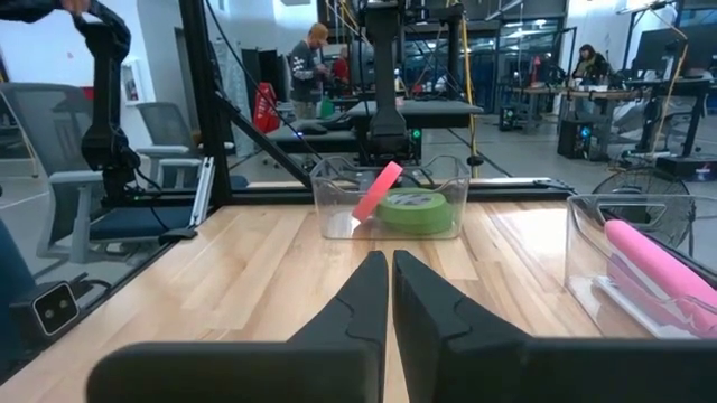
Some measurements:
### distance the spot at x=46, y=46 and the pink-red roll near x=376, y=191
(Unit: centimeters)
Roughly 635.0 centimeters

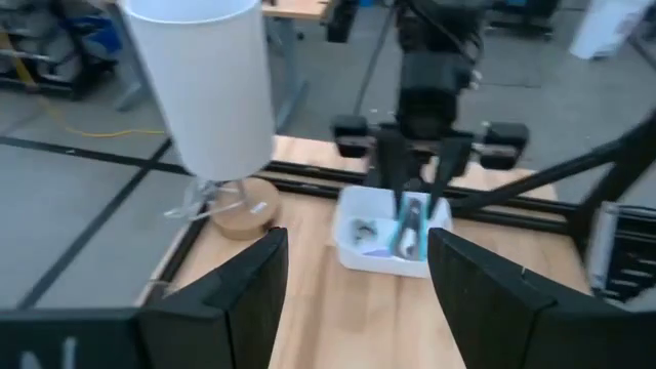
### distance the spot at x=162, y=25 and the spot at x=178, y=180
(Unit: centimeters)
Roughly 174.7 centimeters

